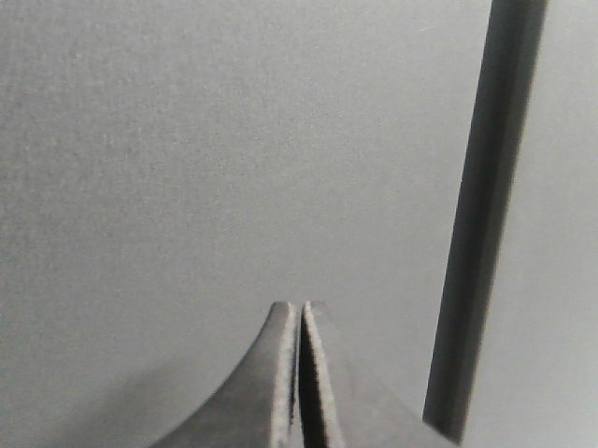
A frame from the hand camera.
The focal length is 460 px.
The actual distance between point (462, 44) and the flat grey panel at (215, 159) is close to 6 inches.
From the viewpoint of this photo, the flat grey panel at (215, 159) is 7 inches away.
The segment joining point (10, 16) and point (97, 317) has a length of 4 inches.
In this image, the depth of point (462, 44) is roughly 10 inches.
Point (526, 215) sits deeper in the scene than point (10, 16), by 8 inches.
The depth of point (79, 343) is 6 inches.
